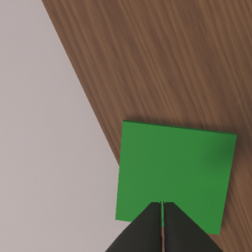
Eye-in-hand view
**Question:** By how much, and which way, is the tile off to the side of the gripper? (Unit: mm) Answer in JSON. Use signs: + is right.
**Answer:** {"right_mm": 9}

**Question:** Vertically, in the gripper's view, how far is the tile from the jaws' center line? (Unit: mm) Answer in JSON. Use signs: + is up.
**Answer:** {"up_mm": 11}

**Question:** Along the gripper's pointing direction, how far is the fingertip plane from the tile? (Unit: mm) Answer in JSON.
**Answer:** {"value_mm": 32}

